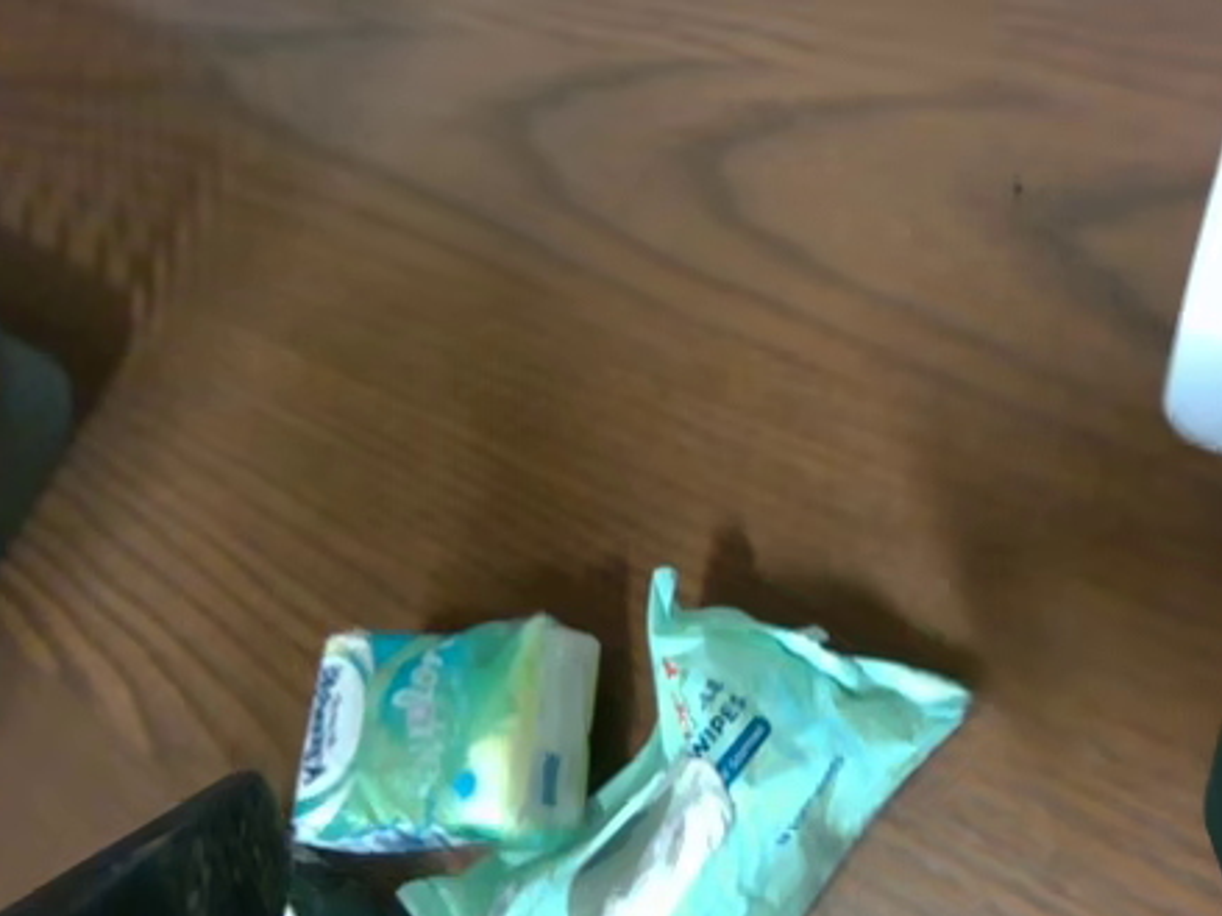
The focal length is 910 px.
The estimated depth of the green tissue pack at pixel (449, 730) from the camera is 0.216 meters.
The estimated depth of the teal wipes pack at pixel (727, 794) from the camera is 0.180 meters.
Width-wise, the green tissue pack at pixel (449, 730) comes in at 0.051 meters.
